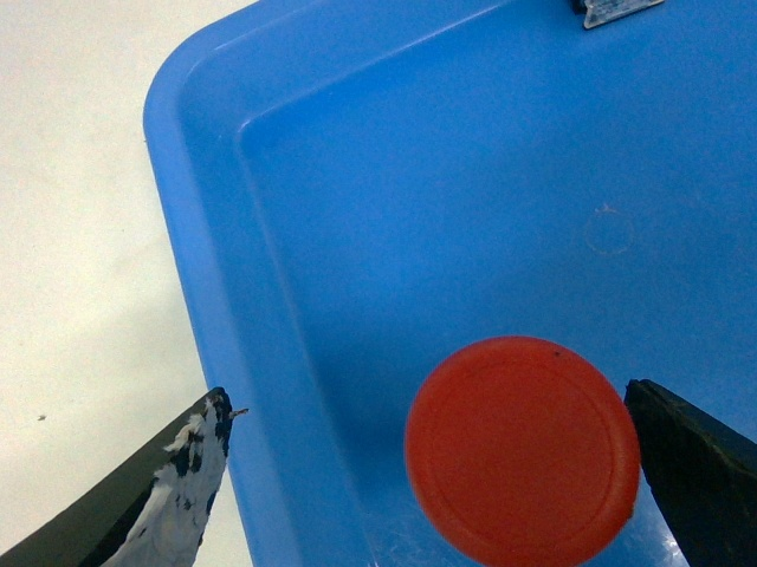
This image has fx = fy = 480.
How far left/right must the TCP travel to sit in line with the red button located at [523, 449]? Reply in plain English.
For the fingers to line up with the red button located at [523, 449], the hand should shift 1.3 centimeters to the right.
